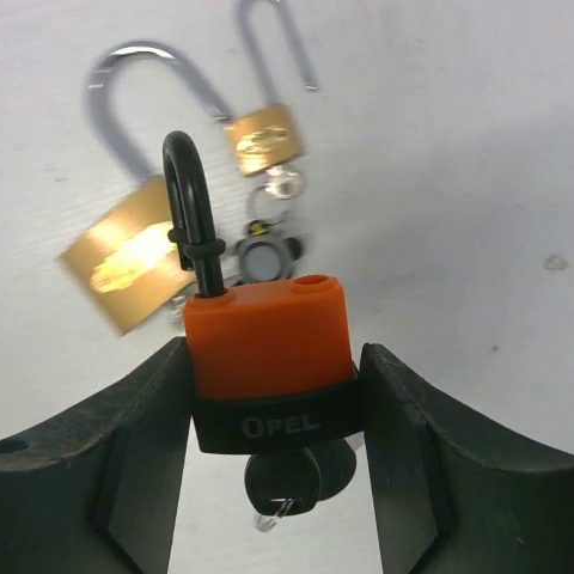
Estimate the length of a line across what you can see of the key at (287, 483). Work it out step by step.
Physical size: about 2.3 cm
Edge pixels: (247, 497), (320, 473)
Size in the image = sqrt((320 - 247)^2 + (497 - 473)^2) = 77 px
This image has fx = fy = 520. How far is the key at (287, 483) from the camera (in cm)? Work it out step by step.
Distance from the camera = focal length * physical size / size in the image = 520 * 2.3 / 77 = 15.5 cm
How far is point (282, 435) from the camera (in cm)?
13.6
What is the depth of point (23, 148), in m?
0.26
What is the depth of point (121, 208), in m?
0.25
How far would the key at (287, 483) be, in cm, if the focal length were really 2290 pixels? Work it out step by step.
Distance from the camera = focal length * physical size / size in the image = 2290 * 2.3 / 77 = 68.4 cm
